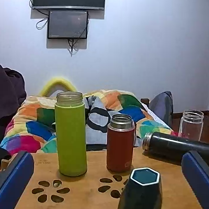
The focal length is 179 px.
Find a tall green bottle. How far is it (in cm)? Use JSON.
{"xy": [71, 134], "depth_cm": 34.8}
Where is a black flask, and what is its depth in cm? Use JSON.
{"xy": [181, 146], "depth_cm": 41.6}
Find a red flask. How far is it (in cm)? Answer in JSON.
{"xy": [121, 144], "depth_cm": 37.5}
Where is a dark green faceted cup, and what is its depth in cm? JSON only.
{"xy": [139, 200], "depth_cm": 22.5}
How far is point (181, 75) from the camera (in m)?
2.199
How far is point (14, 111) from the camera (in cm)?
90.3
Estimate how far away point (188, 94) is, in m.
2.316
